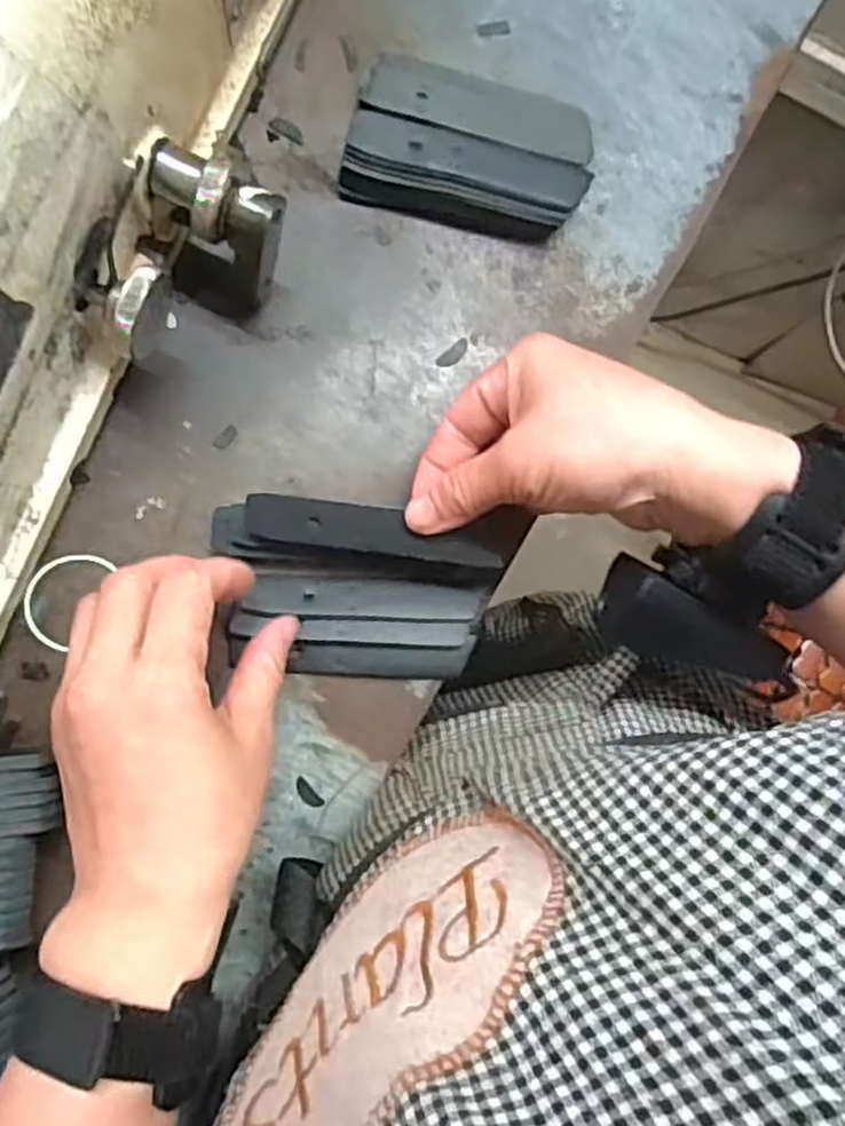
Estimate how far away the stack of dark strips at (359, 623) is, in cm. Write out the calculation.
Endpoints: (229, 618), (475, 636)
Actual size ≈ 10.6 cm
Size in the image = √((475 − 229)² + (636 − 618)²) = 247 px
Focal length ≈ 840 px
Distance from the camera = focal length × actual size ÷ size in the image = 840 × 10.6 ÷ 247 = 36.0 cm
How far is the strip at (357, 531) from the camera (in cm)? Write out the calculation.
Endpoints: (244, 520), (496, 551)
Actual size ≈ 10.3 cm
Size in the image = √((496 − 244)² + (551 − 520)²) = 254 px
Distance from the camera = focal length × actual size ÷ size in the image = 840 × 10.3 ÷ 254 = 34.1 cm
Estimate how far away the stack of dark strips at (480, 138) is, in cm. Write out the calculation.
Endpoints: (350, 120), (592, 179)
Actual size ≈ 10.9 cm
Size in the image = √((592 − 350)² + (179 − 120)²) = 249 px
Distance from the camera = focal length × actual size ÷ size in the image = 840 × 10.9 ÷ 249 = 36.8 cm
